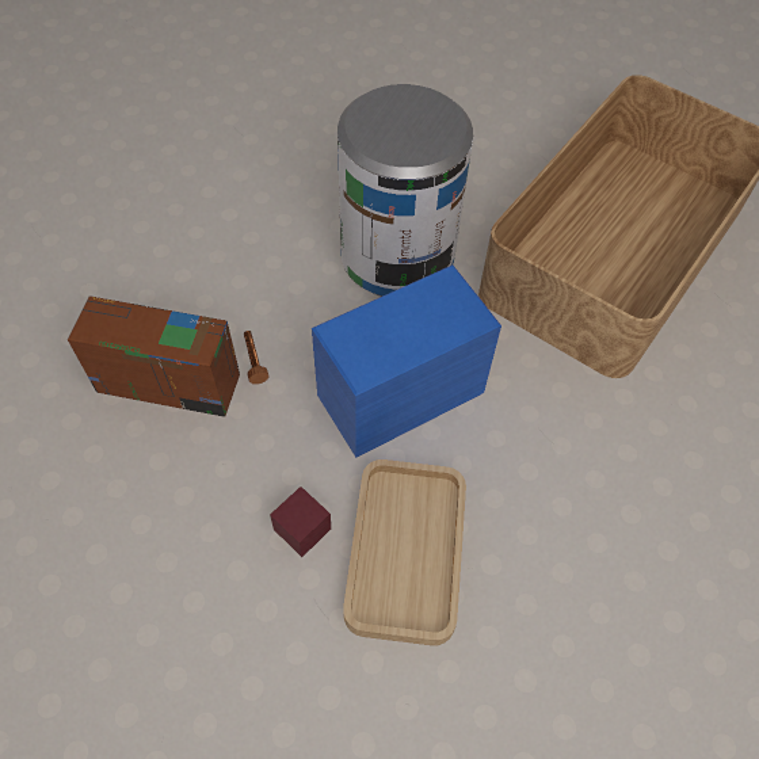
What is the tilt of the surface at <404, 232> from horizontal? Approximately 90°
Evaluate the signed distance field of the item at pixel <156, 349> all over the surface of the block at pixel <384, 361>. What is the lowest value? Approximately 48 mm
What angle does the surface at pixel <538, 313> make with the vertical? Approximately 0°
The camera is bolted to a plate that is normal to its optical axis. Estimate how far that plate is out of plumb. Approximately 58°
